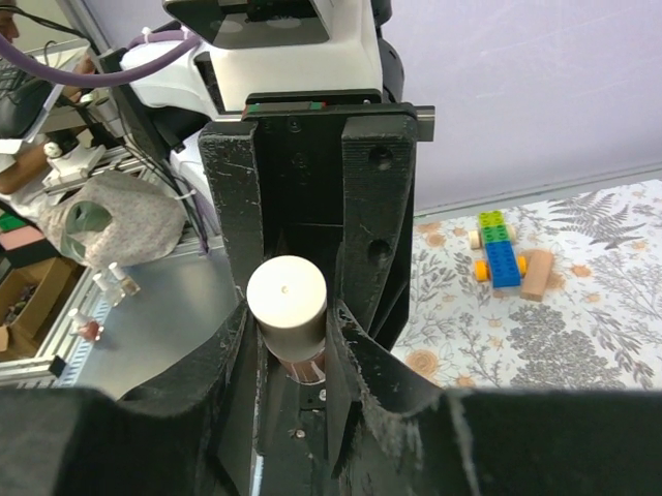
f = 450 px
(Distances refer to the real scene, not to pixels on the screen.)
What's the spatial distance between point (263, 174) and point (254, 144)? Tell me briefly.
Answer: Best guess: 1.3 centimeters.
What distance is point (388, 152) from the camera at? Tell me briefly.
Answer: The depth is 14.6 centimeters.
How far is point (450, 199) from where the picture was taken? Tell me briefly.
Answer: Its depth is about 81.9 centimeters.
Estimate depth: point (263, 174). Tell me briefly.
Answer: 16.1 centimeters or so.
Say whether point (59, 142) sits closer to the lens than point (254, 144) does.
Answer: no
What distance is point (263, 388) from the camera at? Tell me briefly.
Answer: 16.6 centimeters, roughly.
